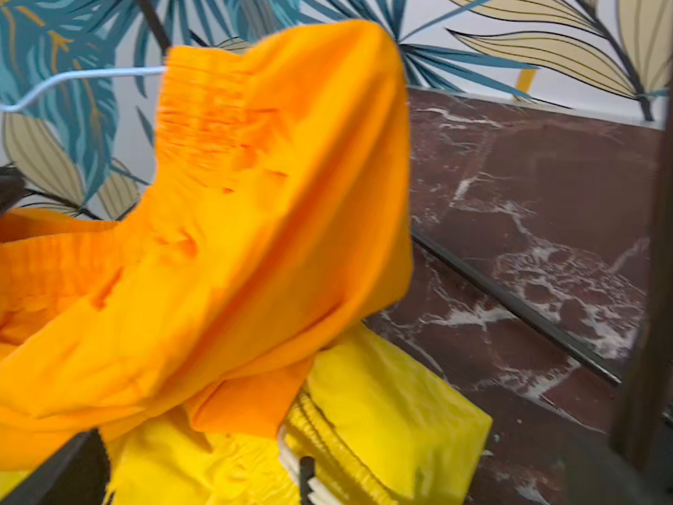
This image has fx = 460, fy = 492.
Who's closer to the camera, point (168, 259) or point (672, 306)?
Point (672, 306).
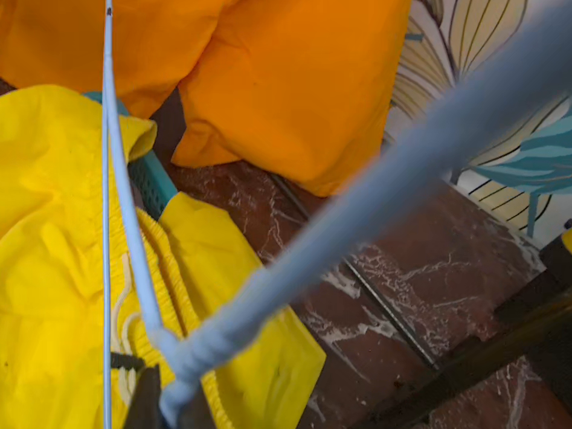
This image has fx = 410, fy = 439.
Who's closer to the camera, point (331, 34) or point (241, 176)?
Point (331, 34).
